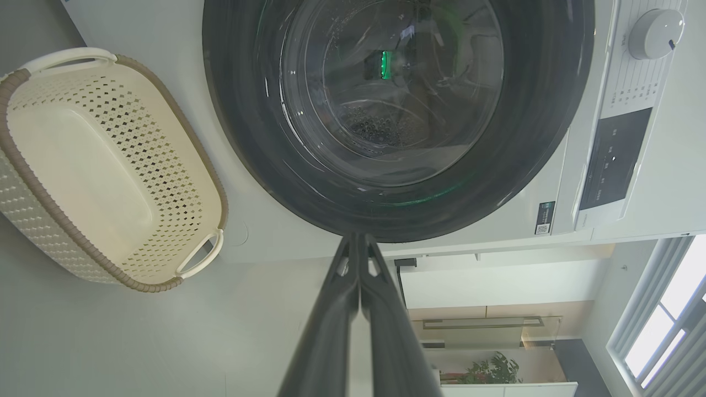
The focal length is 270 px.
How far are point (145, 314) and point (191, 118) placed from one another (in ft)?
1.16

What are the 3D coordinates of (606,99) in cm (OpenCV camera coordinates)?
(33.4, -14.6, 33.5)

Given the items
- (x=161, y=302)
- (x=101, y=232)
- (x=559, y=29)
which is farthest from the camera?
(x=161, y=302)

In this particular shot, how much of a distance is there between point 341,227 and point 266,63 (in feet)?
0.79

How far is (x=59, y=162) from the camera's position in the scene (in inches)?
12.12

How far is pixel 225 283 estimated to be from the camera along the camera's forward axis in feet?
2.21

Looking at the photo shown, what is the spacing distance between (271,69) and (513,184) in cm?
34.0

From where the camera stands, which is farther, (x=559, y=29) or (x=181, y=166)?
(x=181, y=166)

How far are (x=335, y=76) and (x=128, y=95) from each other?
0.27m

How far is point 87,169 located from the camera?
0.34 m

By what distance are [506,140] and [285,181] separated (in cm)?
30.1

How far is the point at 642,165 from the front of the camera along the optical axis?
0.39m

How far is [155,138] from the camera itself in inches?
14.13

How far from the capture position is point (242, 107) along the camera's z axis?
0.33 meters

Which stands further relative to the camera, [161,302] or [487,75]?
[161,302]

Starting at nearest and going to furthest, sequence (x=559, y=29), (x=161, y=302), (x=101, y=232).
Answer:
(x=559, y=29), (x=101, y=232), (x=161, y=302)

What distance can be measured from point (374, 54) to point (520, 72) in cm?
17.7

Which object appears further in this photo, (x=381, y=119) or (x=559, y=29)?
(x=381, y=119)

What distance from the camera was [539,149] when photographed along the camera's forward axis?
1.062ft

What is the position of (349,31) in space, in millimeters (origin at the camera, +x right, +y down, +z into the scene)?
(-5, -226, 332)

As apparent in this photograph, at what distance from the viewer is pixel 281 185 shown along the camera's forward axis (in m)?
0.39

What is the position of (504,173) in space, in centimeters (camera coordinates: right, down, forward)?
(19.9, -4.9, 34.9)

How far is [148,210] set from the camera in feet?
1.32
